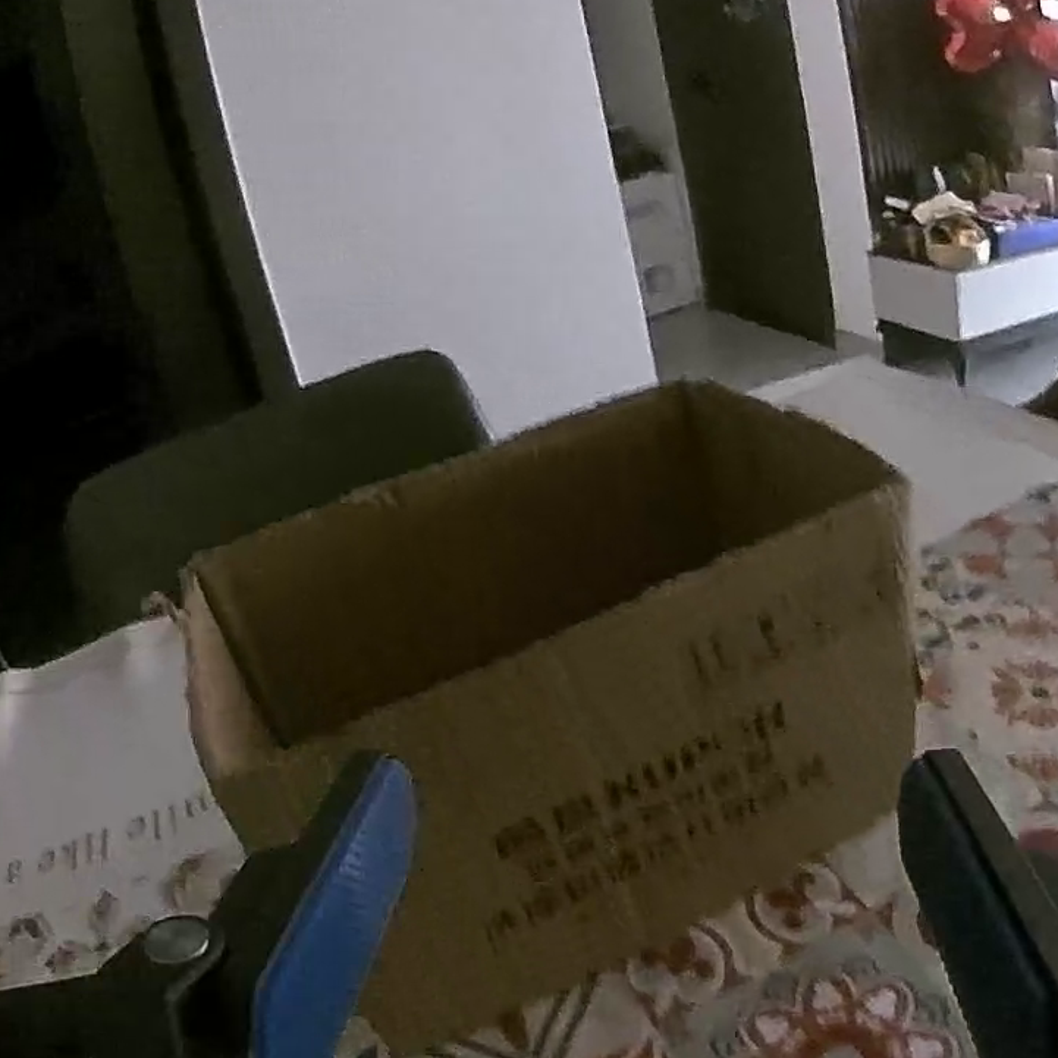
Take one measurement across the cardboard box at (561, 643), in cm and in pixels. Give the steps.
Actual span ≈ 20.5 cm
Edges: (483, 452), (681, 932)
Span in the image = √((681 − 483)² + (932 − 452)²) = 519 px
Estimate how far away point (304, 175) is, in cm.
121.6
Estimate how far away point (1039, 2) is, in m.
2.367
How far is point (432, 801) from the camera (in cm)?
23.9
